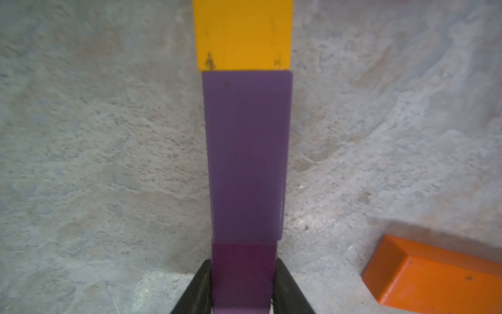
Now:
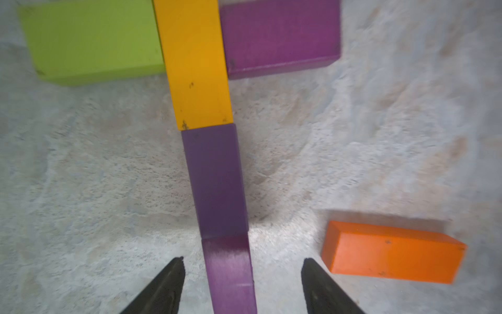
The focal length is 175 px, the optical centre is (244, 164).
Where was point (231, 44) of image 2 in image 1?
out of view
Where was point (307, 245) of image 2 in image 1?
[347, 260]
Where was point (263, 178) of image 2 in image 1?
[309, 164]
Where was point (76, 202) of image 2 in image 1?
[41, 160]
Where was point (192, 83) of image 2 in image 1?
out of view
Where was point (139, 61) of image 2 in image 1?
out of view
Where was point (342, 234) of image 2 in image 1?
[409, 258]
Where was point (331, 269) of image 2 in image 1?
[379, 299]
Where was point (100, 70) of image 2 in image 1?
out of view
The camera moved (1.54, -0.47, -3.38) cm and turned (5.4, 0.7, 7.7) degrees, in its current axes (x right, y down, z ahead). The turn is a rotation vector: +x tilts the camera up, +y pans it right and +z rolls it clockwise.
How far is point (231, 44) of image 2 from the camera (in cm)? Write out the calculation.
Same point in image 1: out of view, so can't triangulate
Depth by eye ≈ 8.5 cm
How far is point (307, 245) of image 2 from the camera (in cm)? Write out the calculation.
Same point in image 1: (347, 260)
Lens distortion: small, but non-square pixels can throw off triangulation
Depth by eye ≈ 12.2 cm
